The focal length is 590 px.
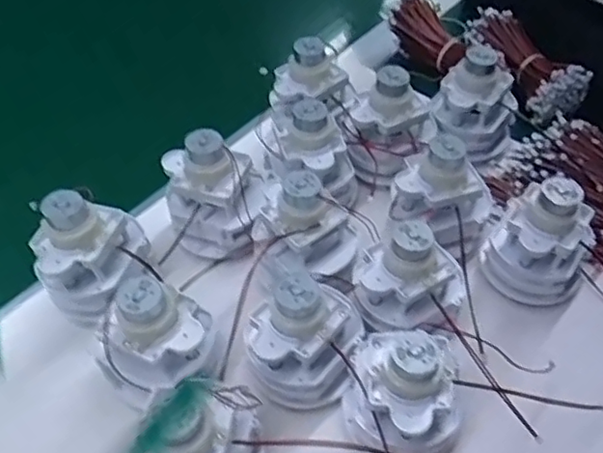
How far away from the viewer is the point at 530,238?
1.215 ft

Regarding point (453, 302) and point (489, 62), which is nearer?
point (453, 302)

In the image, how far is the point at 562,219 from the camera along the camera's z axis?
1.184 feet

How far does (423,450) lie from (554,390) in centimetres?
15.9

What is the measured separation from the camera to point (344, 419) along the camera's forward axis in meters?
0.35

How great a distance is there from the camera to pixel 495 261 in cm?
39.7

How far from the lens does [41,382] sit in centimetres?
39.9

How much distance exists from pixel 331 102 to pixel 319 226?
0.457 feet

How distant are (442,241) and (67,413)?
0.914ft

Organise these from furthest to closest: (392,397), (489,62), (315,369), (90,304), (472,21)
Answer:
(472,21)
(489,62)
(90,304)
(315,369)
(392,397)

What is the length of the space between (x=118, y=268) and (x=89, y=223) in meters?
0.04

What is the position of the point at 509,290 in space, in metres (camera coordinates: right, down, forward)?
(0.143, 0.044, 0.397)

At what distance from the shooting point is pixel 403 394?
0.29m

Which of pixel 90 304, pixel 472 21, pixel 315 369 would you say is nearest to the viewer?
pixel 315 369

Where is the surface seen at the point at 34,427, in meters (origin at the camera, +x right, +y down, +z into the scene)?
(-0.174, 0.132, 0.388)

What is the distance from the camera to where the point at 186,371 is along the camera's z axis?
33.9 cm

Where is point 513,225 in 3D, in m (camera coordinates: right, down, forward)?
(0.137, 0.000, 0.375)

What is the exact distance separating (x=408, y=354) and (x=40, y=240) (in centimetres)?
23.5

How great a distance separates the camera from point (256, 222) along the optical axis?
1.308 feet

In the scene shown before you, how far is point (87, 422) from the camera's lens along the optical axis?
0.39 m

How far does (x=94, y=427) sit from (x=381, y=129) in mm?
287

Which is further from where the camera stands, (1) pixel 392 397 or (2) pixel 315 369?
(2) pixel 315 369
